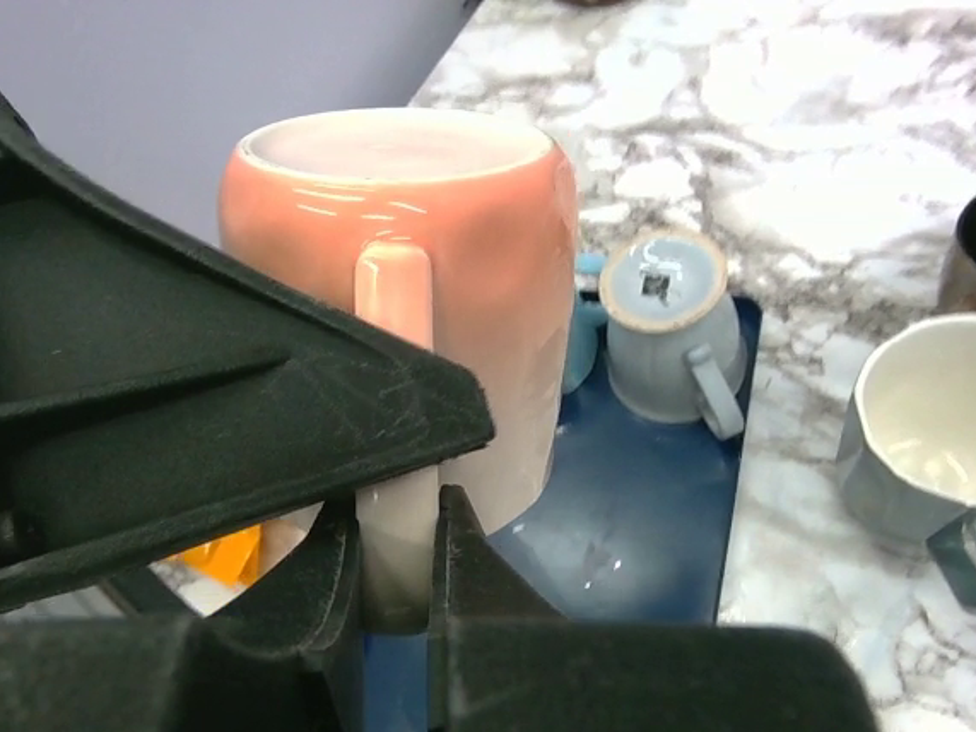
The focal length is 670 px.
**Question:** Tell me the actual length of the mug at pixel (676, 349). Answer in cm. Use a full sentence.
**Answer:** The real-world length of the mug at pixel (676, 349) comes to approximately 11.8 centimeters.

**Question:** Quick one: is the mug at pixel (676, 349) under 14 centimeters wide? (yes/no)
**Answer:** yes

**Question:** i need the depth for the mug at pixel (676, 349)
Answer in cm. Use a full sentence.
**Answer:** The distance between the lens and the mug at pixel (676, 349) is 36.2 centimeters.

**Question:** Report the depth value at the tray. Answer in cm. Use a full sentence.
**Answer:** Relative to the camera, the tray sits at a depth of 40.6 centimeters.

